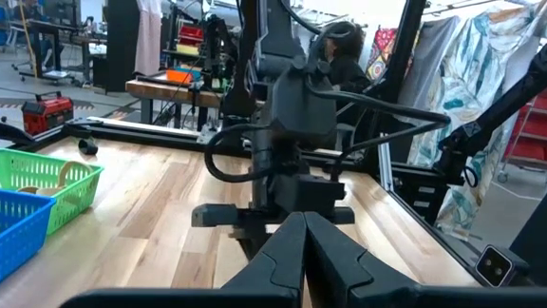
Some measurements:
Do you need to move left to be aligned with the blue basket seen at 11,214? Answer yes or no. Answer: Yes.
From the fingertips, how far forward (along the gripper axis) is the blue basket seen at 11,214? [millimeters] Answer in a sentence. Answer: Projected onto the approach axis, the distance from the fingertips to the blue basket seen at 11,214 comes to 199 millimeters.
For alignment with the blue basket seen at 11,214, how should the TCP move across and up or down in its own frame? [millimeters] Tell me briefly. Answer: It's 301 millimeters left and 99 millimeters down.
